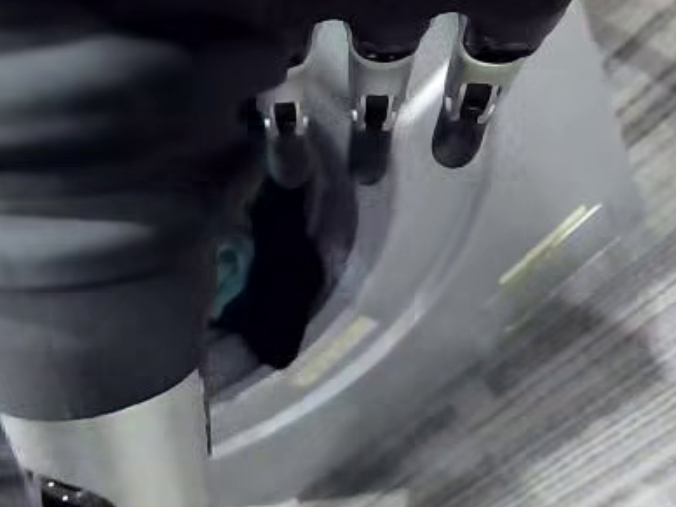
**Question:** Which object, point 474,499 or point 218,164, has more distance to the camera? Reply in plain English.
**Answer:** Looking at point 474,499 and point 218,164, the one further back is point 474,499.

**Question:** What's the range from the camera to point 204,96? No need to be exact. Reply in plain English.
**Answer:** From the viewpoint of this photo, point 204,96 is 5 centimeters away.

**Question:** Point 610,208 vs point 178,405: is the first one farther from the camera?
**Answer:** Yes

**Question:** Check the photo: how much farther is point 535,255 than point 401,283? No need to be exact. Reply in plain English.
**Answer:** The offset in depth of point 535,255 relative to point 401,283 is 10 centimeters.

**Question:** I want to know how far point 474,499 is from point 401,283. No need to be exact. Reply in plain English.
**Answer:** Measured point to point, point 474,499 and point 401,283 are 33 centimeters apart.

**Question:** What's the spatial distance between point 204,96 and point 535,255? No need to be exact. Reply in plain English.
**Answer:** As the crow flies, point 204,96 to point 535,255 is 50 centimeters.

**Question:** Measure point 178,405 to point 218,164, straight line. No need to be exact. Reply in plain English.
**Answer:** The 3D distance between point 178,405 and point 218,164 comes to 4 centimeters.

